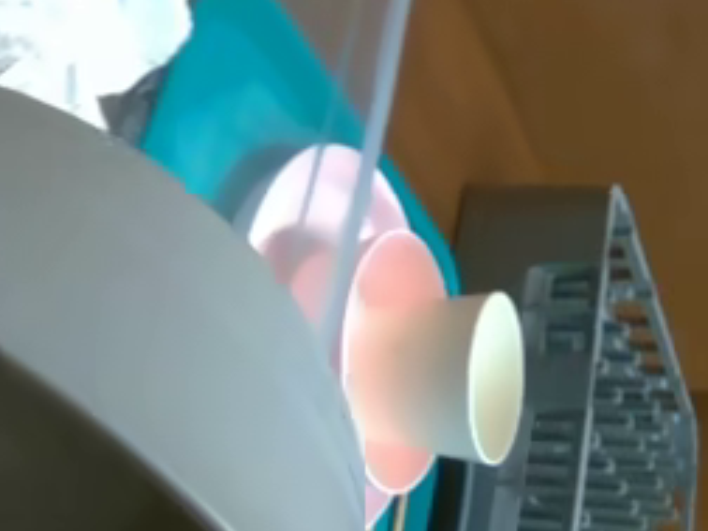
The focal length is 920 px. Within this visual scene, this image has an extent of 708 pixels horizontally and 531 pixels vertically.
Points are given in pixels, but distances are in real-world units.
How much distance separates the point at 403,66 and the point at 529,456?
245mm

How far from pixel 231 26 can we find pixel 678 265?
65.7cm

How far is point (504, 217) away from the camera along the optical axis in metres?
0.625

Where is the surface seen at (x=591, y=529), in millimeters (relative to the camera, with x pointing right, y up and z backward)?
(194, -216, -727)

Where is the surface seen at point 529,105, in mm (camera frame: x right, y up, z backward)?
(143, 128, -752)

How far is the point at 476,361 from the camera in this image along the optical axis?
1.249ft

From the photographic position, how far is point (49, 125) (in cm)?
9.9

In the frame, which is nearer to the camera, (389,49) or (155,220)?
(155,220)

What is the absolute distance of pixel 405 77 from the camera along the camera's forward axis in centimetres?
56.0

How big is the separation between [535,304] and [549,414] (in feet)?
0.247

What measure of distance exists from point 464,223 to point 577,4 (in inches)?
6.68

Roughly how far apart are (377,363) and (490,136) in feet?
1.109

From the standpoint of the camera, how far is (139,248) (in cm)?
9.0

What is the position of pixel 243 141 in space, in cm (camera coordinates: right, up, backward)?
(-4.6, 5.1, -39.1)

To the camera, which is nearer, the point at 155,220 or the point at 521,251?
the point at 155,220

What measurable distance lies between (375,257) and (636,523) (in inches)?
18.80

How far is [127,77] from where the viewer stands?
295mm

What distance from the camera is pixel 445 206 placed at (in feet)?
2.009

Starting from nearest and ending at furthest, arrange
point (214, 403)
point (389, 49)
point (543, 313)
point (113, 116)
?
point (214, 403), point (389, 49), point (113, 116), point (543, 313)

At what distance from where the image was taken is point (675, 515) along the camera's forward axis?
94.5cm

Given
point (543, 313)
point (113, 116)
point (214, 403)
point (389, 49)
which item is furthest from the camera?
point (543, 313)

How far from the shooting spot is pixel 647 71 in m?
0.683

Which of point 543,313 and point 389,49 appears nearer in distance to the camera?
point 389,49
